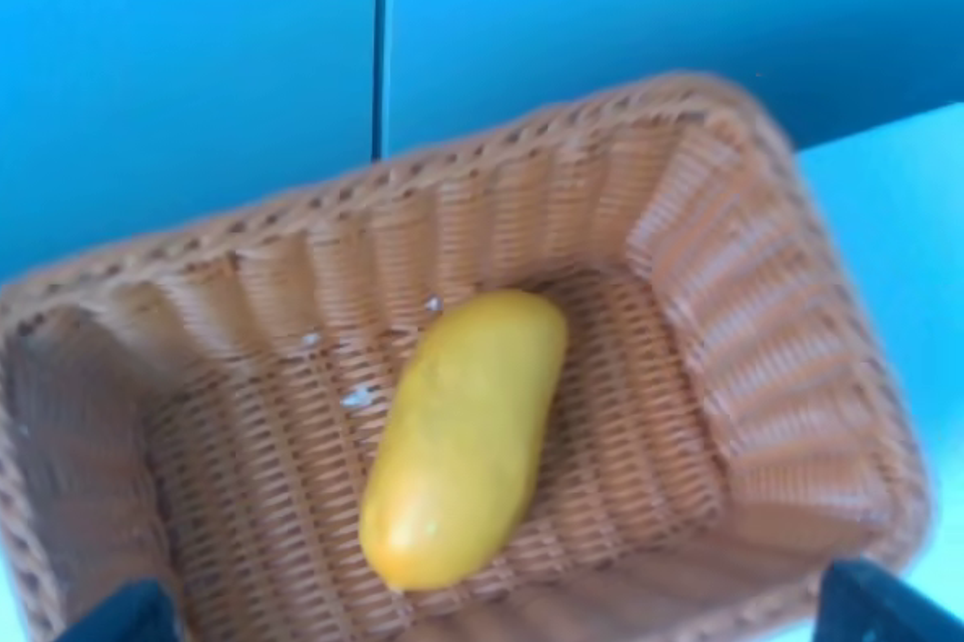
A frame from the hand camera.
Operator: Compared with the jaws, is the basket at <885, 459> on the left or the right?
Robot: To reach the basket at <885, 459>, the hand has to go right.
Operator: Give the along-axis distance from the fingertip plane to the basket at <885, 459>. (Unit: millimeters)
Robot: For the fingertips to be even with the basket at <885, 459>, the arm must advance 192 mm.
